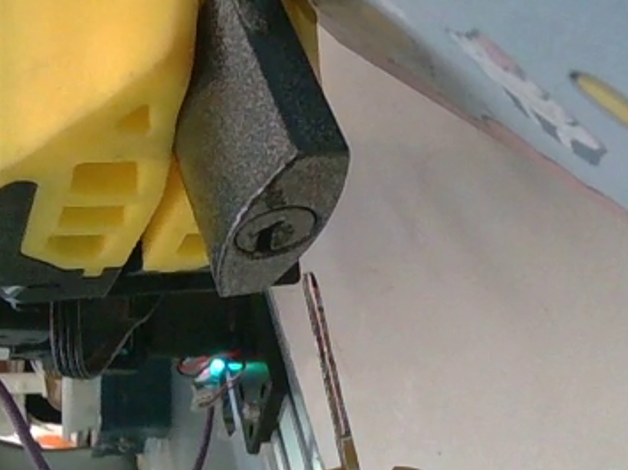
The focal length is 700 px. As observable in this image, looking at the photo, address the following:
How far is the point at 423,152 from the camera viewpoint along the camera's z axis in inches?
9.97

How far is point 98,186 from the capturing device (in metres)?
0.107

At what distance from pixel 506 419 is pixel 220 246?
0.132m

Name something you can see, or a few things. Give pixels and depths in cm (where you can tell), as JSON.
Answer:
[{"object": "keyhole", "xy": [268, 230], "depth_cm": 8.7}, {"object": "padlock", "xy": [264, 129], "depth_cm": 7.8}, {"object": "key", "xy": [329, 394]}]

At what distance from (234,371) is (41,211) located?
0.361 metres

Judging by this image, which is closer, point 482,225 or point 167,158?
point 167,158

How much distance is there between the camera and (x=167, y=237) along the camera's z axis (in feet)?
0.413

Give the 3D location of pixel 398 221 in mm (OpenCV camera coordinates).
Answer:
(33, -5, 269)

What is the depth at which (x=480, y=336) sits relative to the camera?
0.208m

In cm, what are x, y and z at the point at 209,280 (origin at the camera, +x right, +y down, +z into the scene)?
(-2.4, 1.0, 16.1)

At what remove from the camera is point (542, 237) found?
183 mm

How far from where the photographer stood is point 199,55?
0.091 m

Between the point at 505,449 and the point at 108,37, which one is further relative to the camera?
the point at 505,449

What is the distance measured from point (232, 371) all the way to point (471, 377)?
0.269 meters

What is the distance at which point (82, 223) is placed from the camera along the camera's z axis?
4.54 inches

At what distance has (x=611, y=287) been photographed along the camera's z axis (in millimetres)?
157

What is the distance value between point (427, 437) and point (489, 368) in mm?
46

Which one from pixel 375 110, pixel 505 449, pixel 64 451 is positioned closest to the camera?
pixel 505 449
